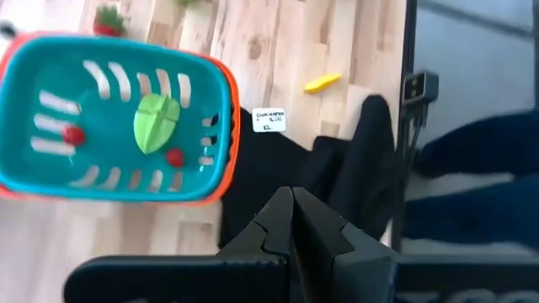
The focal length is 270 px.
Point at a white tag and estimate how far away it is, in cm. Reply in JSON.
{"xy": [268, 117], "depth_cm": 40.4}
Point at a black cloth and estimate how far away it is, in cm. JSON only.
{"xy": [347, 172], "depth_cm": 38.8}
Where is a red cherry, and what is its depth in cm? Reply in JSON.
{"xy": [73, 135], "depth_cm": 33.4}
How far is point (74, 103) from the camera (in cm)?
35.1
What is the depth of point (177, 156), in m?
0.360
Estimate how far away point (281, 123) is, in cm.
40.9
